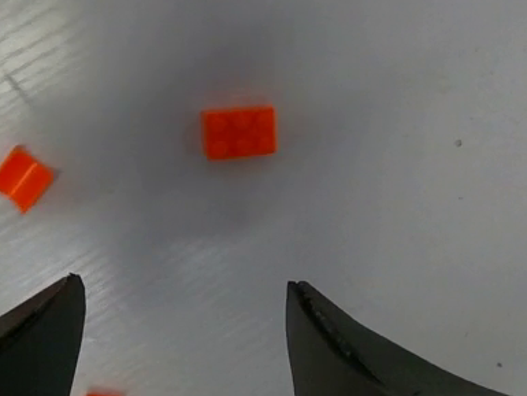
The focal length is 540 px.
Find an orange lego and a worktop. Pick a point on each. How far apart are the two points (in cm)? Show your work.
Orange lego: at (237, 133), depth ~ 18.3 cm
Worktop: at (481, 30), depth ~ 19.2 cm
Gap in the image plane ~ 9.7 cm
Depth gap = 19.2 - 18.3 = 0.9 cm
Straight-line distance = sqrt(gap in the image plane**2 + depth gap**2) = sqrt(9.7**2 + 0.9**2) = 9.7 cm
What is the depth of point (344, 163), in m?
0.200
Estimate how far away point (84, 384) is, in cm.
21.4
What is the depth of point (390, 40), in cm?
18.8
